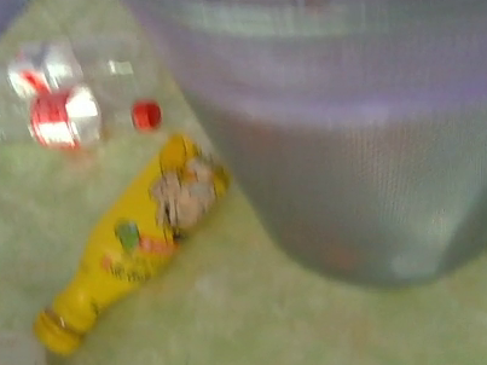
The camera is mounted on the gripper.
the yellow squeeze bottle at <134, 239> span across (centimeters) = 6.1
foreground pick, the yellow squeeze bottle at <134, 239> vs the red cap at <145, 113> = yellow squeeze bottle
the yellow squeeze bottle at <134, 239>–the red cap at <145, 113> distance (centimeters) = 15.1
